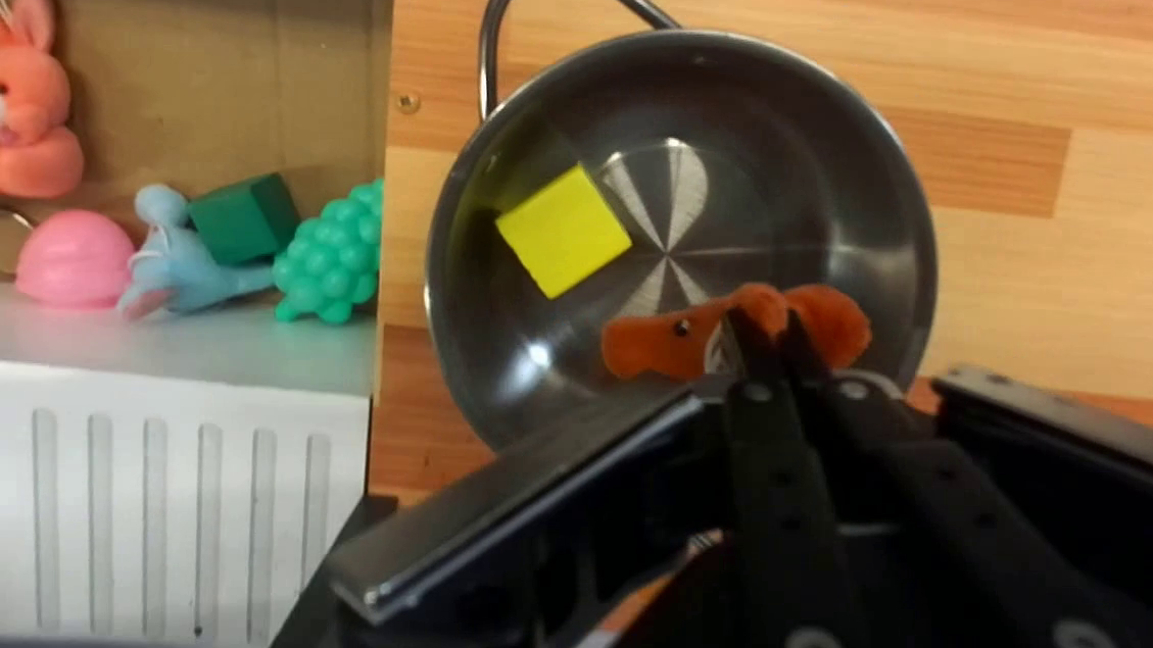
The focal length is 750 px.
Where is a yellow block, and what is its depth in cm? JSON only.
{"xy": [560, 230], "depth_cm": 22.2}
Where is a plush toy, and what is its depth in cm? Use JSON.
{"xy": [38, 143], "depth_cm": 30.5}
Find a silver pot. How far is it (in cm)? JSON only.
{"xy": [741, 155], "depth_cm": 22.5}
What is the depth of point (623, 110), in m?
0.218
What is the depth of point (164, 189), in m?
0.336
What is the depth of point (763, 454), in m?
0.104
